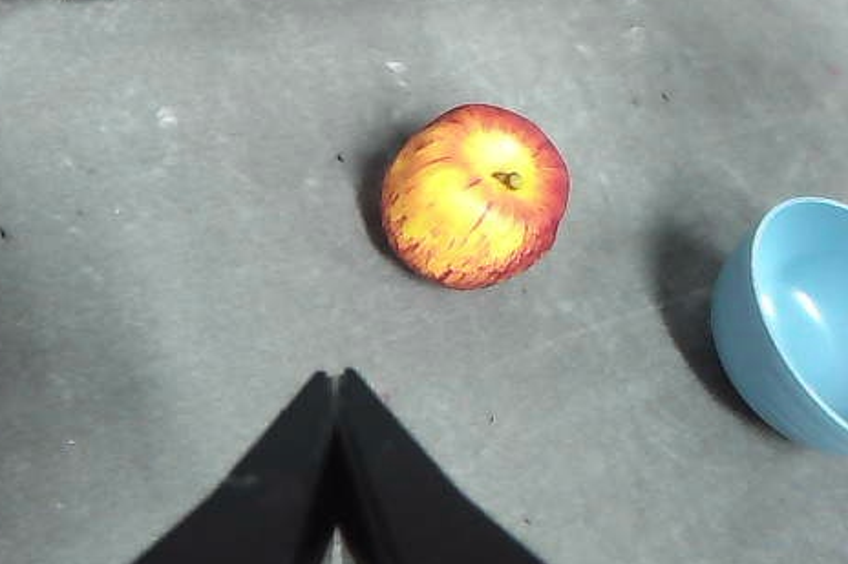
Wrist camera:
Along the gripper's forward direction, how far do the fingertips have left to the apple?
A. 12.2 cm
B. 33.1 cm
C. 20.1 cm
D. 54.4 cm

C.

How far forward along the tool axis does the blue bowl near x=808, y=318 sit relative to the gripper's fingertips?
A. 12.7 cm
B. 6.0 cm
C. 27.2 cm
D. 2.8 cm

C.

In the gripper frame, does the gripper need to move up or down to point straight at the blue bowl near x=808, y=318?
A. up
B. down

B.

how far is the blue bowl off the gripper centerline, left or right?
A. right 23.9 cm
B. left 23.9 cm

A.

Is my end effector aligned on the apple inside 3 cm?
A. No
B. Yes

A.

